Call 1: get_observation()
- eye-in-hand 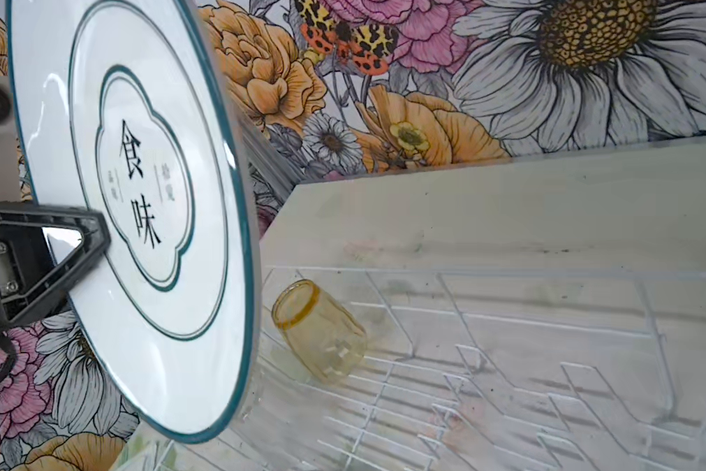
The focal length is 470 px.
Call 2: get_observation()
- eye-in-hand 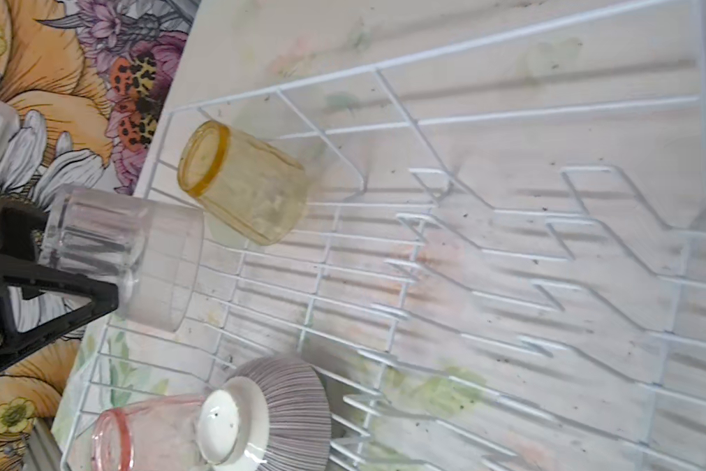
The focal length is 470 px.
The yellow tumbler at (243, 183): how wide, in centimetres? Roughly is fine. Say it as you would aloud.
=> seven centimetres
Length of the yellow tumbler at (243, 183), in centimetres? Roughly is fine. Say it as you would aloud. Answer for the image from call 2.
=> eleven centimetres
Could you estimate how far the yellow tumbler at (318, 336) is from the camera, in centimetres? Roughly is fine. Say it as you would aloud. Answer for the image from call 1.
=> fifty centimetres
